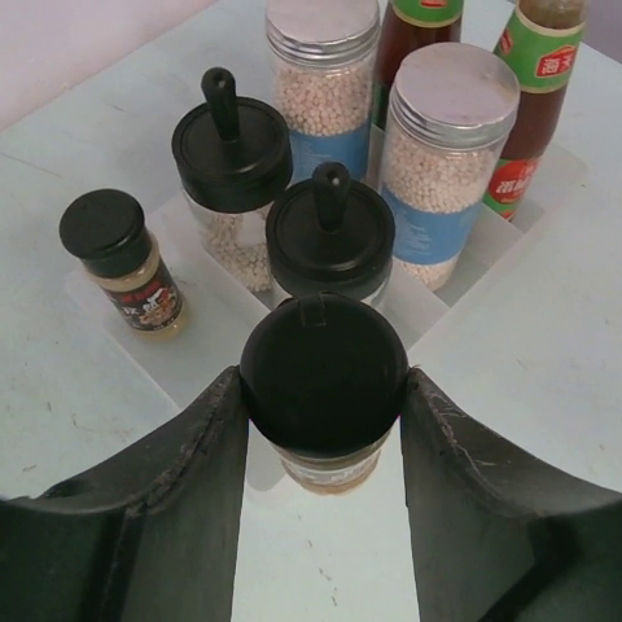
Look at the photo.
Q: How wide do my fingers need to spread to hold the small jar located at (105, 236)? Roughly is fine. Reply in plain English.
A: Edge to edge, the small jar located at (105, 236) spans 37 millimetres.
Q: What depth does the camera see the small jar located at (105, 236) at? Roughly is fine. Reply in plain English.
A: From the viewpoint of this photo, the small jar located at (105, 236) is 265 millimetres away.
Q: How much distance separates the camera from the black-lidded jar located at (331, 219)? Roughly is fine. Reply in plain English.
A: From the viewpoint of this photo, the black-lidded jar located at (331, 219) is 249 millimetres away.
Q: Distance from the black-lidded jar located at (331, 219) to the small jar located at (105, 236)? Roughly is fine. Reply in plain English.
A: As the crow flies, the small jar located at (105, 236) to the black-lidded jar located at (331, 219) is 109 millimetres.
